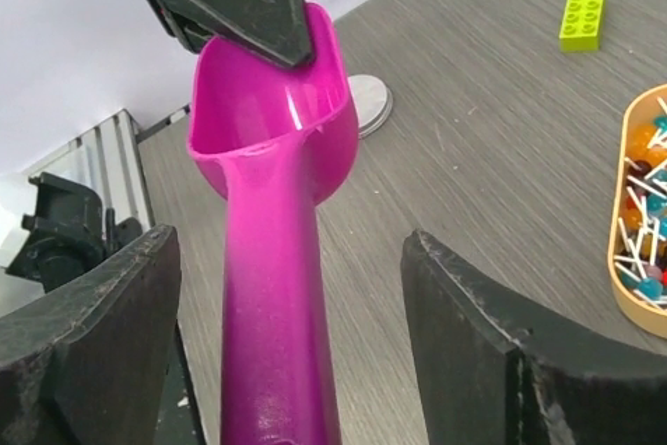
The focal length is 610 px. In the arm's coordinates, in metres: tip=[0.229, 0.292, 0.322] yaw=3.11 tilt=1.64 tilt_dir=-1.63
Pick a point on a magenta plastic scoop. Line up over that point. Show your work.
Magenta plastic scoop: at (273, 121)
Where the gripper would land: (292, 248)
Gap right in the image ≈ -0.021 m
Gap up in the image ≈ 0.086 m
Image right, in the arm's axes = (cos(yaw), sin(yaw)) = (cos(3.11), sin(3.11)) = (-1.000, 0.032)
Image up, in the arm's axes = (-sin(yaw), cos(yaw)) = (-0.032, -1.000)
Move = gap right * image right + gap up * image up = -0.021 * (-1.000, 0.032) + 0.086 * (-0.032, -1.000) = (0.018, -0.087) m
Target = tip + move = (0.229, 0.292) + (0.018, -0.087) = (0.247, 0.205) m
Distance to move = sqrt(0.018^2 + (-0.087)^2) = 0.089 m
Already lined up (within 0.02 m)? 0.089 >= 0.02, so no
